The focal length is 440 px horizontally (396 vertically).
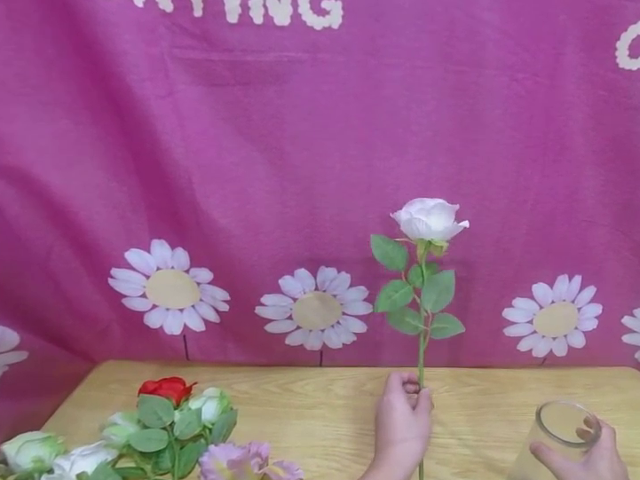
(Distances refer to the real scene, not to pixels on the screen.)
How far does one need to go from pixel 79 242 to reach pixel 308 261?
0.312 m

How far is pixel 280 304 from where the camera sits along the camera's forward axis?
0.707 m

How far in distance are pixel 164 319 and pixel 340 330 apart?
0.925 ft

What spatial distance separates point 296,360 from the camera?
79.0 centimetres

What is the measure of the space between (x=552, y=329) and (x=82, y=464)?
70.6 cm

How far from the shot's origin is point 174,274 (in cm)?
71.4

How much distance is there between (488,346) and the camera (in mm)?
735

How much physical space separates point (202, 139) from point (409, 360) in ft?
1.716

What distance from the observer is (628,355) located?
71.7 centimetres

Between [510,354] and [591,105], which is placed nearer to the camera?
[591,105]

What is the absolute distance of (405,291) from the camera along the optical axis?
492mm

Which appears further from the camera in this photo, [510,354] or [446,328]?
[510,354]

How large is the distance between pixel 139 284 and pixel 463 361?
55.6cm

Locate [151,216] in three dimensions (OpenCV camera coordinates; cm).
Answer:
(-23.1, -3.5, 67.2)

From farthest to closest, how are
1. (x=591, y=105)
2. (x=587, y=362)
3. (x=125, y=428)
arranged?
(x=587, y=362)
(x=125, y=428)
(x=591, y=105)

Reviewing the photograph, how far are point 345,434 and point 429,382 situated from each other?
0.185 metres

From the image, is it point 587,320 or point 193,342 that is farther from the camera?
point 193,342

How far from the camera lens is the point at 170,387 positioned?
71.3 centimetres

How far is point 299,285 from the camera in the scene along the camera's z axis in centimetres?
70.3

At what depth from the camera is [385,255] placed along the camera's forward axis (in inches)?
20.05

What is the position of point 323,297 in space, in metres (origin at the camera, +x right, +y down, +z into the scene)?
(0.006, 0.103, 0.716)

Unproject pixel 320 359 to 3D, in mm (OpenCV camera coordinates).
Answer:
(1, 236, 786)

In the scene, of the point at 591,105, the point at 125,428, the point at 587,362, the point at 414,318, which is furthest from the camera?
the point at 587,362
